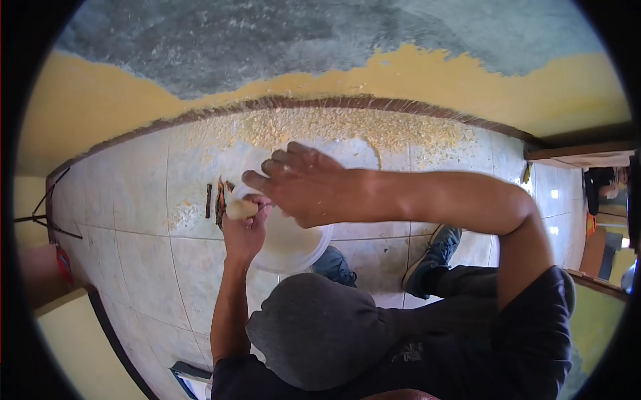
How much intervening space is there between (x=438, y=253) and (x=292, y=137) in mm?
532

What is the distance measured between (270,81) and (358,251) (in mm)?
501

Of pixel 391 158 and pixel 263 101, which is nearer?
pixel 263 101

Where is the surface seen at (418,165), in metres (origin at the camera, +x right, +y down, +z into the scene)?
(0.270, -0.108, 0.576)

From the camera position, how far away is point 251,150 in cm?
54.6

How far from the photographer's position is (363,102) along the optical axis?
1.670ft

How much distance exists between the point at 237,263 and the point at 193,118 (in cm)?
48.7

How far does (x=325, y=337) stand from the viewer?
136 millimetres

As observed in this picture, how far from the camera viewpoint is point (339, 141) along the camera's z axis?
1.834 feet

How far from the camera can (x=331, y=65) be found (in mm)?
332

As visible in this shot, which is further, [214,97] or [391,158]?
[391,158]

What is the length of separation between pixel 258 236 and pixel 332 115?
40.1cm

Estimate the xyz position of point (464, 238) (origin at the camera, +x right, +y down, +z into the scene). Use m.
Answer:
(0.478, 0.133, 0.604)

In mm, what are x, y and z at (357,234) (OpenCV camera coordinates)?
(81, 94, 572)

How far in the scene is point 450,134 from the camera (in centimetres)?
57.5

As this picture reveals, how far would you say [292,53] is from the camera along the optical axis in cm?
28.7

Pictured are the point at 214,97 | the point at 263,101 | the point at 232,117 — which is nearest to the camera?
the point at 214,97

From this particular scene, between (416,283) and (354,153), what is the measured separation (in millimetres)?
413

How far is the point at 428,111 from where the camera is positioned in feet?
1.733

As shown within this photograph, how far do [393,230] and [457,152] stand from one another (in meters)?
0.351

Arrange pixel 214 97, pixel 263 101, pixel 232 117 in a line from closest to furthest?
pixel 214 97
pixel 263 101
pixel 232 117

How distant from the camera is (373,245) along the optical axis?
578 mm
